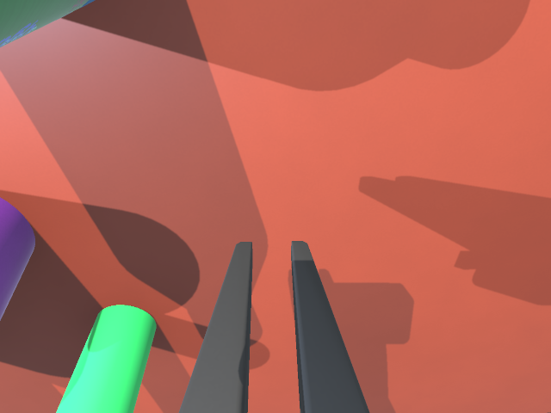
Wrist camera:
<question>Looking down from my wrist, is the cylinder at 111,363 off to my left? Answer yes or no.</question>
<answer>Yes.</answer>
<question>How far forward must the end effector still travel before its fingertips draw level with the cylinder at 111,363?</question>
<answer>2.0cm.</answer>
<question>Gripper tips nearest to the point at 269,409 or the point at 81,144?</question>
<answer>The point at 81,144.</answer>
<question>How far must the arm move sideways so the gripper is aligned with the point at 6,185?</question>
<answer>Left by 10.5cm.</answer>
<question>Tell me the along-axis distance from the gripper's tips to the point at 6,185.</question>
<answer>5.3cm.</answer>
